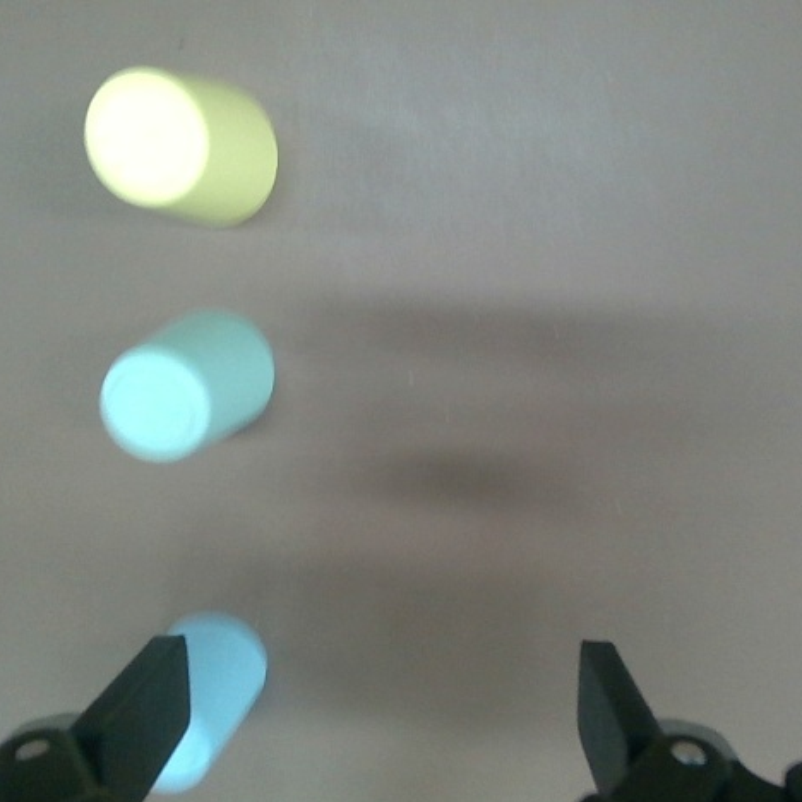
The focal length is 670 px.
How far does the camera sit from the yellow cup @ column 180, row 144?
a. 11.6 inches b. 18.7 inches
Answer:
a
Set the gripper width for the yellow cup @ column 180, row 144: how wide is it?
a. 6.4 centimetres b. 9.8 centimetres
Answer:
a
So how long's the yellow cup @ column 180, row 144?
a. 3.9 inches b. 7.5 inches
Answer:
a
